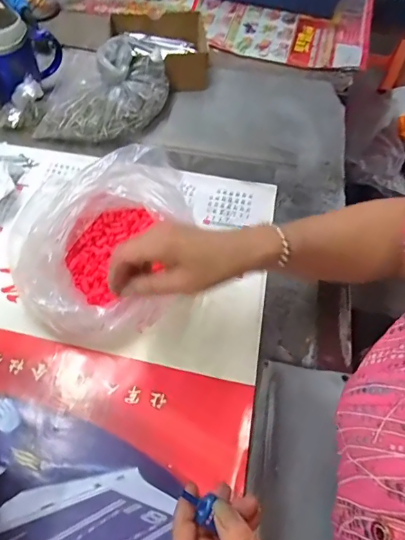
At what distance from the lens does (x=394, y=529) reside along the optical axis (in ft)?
0.942

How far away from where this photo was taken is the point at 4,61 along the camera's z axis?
0.541 metres

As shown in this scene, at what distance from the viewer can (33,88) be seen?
552mm

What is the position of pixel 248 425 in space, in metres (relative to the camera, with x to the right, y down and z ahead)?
(0.045, 0.160, 0.435)

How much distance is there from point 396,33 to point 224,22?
62.0 cm

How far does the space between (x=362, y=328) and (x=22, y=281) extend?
1.543ft

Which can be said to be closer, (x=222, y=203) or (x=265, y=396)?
(x=265, y=396)

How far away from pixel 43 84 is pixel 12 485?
0.577m

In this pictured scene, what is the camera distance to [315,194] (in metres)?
0.581

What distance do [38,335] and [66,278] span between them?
0.251ft

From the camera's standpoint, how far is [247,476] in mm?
408

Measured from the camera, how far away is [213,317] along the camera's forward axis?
1.726 feet

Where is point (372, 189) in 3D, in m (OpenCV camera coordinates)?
(0.443, -0.216, 1.105)

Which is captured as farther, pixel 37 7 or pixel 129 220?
pixel 37 7

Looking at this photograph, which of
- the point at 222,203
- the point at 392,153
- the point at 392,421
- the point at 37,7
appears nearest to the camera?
the point at 392,421

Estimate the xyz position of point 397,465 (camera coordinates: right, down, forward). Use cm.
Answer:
(12.7, 12.9, 29.2)

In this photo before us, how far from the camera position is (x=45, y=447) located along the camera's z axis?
0.410m

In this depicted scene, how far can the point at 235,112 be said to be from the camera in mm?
639

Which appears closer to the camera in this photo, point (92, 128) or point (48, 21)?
point (92, 128)

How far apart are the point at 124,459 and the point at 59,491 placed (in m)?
0.068

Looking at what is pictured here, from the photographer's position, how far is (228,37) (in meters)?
0.713

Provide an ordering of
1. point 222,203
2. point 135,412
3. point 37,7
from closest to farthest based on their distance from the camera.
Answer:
point 135,412 → point 222,203 → point 37,7

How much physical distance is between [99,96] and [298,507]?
558mm
